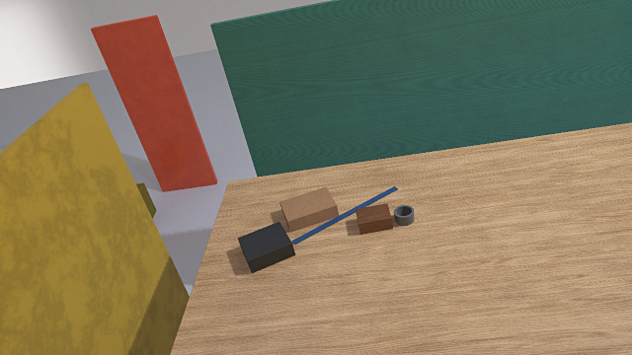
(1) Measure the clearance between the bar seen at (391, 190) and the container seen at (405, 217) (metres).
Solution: 0.08
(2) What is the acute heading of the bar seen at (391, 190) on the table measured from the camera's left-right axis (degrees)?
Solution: 31
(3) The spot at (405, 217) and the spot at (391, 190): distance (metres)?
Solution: 0.14
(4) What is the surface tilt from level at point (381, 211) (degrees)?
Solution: 0
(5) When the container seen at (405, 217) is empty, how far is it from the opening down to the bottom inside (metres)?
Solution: 0.02
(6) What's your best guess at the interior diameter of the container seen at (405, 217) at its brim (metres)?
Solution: 0.03
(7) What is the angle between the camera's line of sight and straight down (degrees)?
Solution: 58
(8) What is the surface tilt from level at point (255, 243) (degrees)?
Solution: 0
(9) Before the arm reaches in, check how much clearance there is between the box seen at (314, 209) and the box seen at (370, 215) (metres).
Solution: 0.05
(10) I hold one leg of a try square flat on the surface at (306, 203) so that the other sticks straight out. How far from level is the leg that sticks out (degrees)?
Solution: 90
